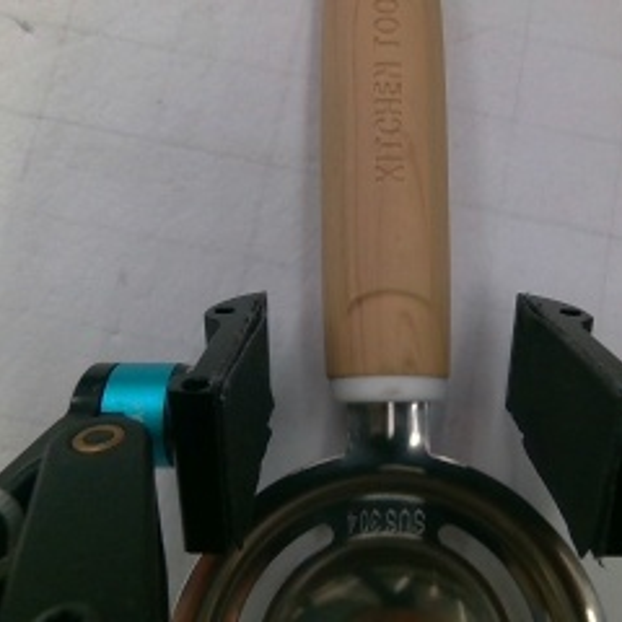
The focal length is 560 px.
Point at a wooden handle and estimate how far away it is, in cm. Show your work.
Location: (387, 195)
Endpoints: (322, 200), (447, 200)
Span in the image = 447 - 322 = 125 px
True span ≈ 2.2 cm
Distance = focal length × true span / span in the image = 560 × 2.2 / 125 = 9.9 cm
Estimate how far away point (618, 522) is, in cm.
6.8
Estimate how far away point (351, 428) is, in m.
0.09
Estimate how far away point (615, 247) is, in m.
0.11
